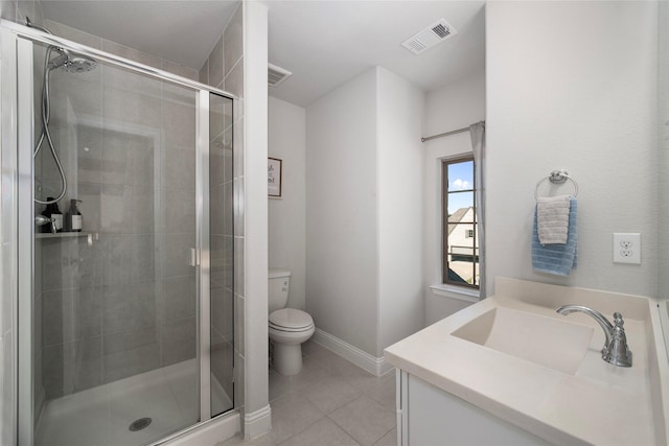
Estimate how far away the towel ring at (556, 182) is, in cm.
124.7
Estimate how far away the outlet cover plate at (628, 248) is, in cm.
108.1
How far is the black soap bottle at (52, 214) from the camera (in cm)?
140.4
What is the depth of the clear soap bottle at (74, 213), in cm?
153.1
